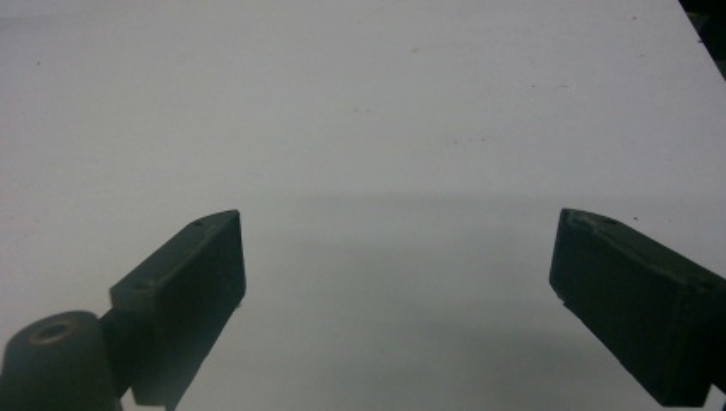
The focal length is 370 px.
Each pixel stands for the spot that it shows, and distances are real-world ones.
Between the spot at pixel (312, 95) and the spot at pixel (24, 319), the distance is one hundred sixty-five millimetres.
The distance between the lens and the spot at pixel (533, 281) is one hundred thirty-five millimetres.
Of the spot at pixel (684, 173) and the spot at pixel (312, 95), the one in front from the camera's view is the spot at pixel (684, 173).
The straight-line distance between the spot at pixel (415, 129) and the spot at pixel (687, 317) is one hundred thirty-five millimetres.
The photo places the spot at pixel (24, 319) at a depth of one hundred fifty-six millimetres.
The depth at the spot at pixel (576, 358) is one hundred twenty millimetres.
